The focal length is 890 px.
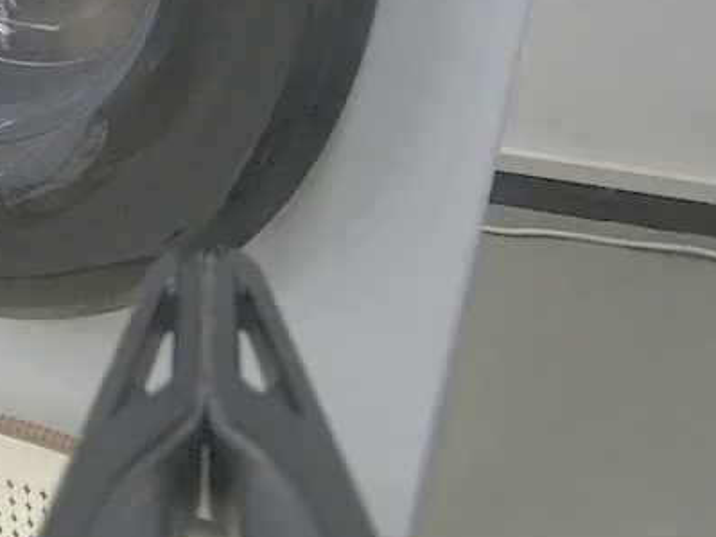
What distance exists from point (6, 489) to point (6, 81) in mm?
276

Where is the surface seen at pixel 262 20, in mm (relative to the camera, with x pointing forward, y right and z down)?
(365, -40, -104)

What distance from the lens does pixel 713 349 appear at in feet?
3.028

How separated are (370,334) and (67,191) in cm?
18.9

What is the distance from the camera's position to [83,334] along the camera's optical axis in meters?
0.557

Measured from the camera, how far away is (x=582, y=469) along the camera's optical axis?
782 millimetres

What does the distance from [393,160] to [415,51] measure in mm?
58

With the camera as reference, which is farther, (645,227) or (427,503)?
(645,227)

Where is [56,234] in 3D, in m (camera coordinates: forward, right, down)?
(0.459, -0.164, -0.018)

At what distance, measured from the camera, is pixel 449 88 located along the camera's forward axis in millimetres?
415

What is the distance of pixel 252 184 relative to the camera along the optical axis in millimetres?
411

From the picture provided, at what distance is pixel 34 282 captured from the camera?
0.480 metres

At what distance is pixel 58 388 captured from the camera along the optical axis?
1.950 feet

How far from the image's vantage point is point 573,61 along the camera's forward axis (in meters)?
0.975

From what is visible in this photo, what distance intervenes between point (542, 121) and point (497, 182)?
0.086 metres

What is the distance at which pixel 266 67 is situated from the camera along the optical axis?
1.230 feet

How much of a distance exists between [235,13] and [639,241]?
775 millimetres

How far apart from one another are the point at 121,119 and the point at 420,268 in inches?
6.89

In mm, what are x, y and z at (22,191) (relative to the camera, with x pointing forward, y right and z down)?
(455, -182, -42)
